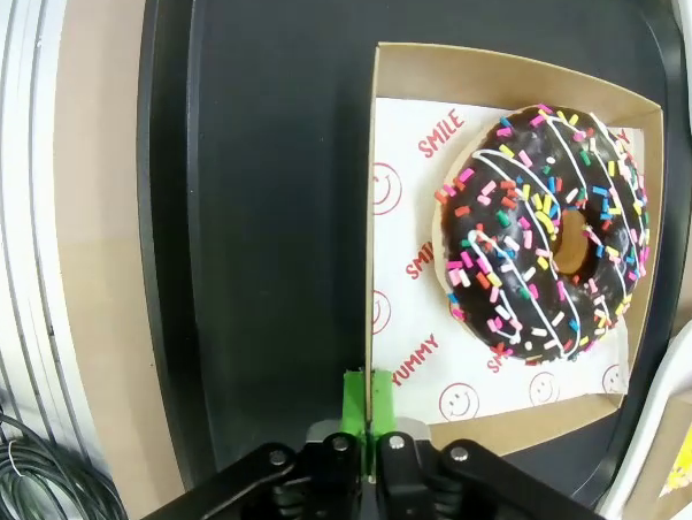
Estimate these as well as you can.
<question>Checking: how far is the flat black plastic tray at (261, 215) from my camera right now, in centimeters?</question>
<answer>The depth is 13.9 cm.</answer>
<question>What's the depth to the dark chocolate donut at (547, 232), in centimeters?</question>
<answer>It's roughly 12.2 cm from the lens.</answer>
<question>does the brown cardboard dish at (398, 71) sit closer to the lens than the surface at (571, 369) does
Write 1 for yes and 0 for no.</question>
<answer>1</answer>
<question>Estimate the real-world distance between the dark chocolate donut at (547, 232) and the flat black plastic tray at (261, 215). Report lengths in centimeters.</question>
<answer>About 9.4 cm apart.</answer>
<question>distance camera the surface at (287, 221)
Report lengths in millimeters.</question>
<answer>Maybe 140 mm.</answer>
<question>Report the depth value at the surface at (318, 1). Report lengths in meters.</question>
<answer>0.125 m.</answer>
